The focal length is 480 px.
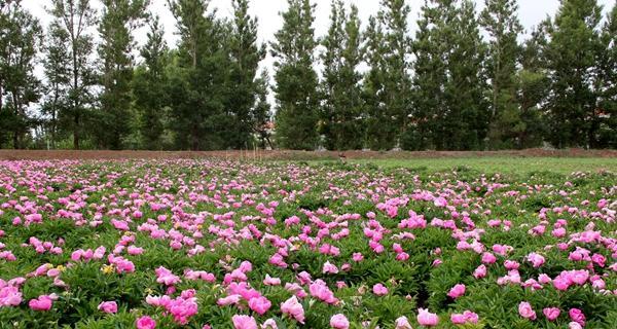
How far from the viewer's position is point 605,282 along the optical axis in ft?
10.1

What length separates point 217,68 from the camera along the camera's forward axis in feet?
113

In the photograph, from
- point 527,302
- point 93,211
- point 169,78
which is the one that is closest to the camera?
point 527,302

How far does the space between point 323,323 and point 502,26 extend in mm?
40187

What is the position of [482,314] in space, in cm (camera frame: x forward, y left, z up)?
(273, -99, -85)

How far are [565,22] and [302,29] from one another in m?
20.3

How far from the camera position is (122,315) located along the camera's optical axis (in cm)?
231

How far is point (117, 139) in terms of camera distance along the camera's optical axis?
115ft

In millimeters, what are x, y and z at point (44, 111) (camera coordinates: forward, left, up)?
(32656, 17954, 3605)

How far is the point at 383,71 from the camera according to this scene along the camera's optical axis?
36656mm

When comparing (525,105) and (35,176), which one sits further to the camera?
(525,105)

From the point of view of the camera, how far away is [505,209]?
671 cm

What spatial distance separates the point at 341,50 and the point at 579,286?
3550cm

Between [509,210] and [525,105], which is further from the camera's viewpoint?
[525,105]

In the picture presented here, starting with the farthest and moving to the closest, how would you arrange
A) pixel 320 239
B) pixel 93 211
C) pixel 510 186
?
pixel 510 186 > pixel 93 211 > pixel 320 239

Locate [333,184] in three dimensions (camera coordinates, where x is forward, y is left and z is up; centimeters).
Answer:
(966, -51, -40)

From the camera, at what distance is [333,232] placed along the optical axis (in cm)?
484

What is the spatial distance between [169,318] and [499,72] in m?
39.9

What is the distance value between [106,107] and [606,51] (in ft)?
124

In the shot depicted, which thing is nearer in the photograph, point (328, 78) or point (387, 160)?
point (387, 160)

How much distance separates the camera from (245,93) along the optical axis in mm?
35406

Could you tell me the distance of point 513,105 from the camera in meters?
36.4

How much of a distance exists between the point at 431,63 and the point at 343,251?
115 ft
